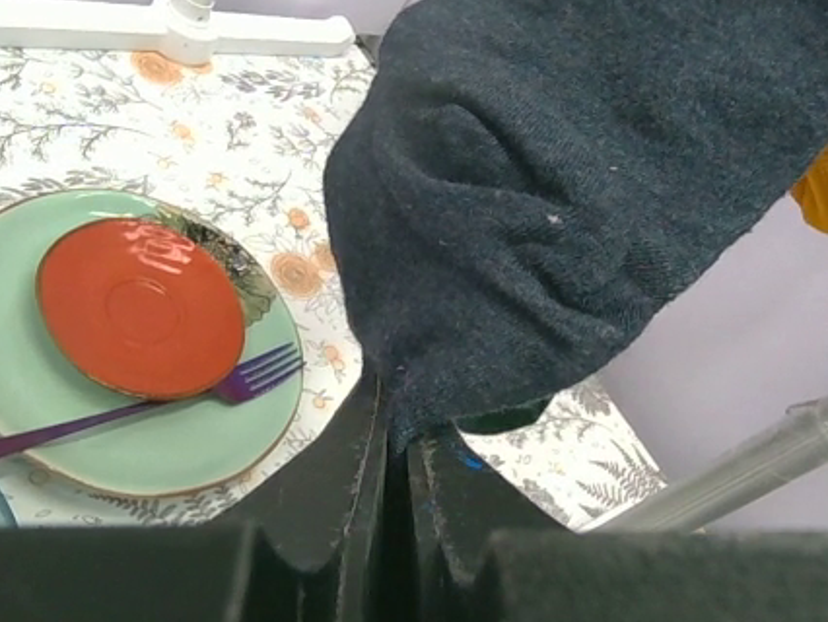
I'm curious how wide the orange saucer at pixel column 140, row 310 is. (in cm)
approx. 11.7 centimetres
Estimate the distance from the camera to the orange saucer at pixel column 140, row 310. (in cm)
approx. 43.5 centimetres
